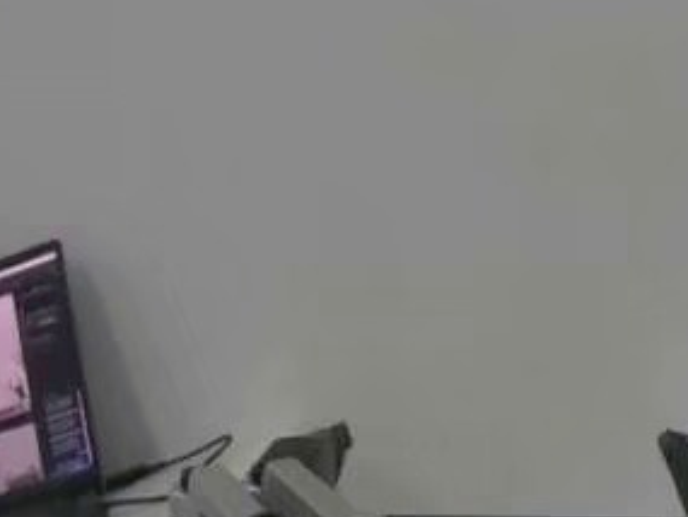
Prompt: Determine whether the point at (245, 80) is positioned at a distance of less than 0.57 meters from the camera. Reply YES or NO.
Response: NO.

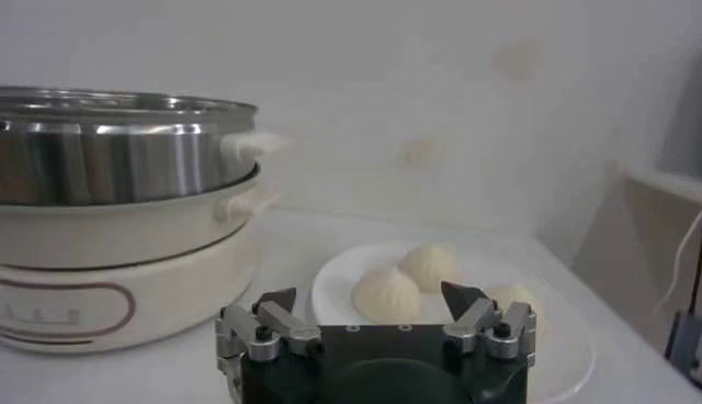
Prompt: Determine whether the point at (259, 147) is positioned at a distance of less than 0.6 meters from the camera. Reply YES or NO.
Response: YES.

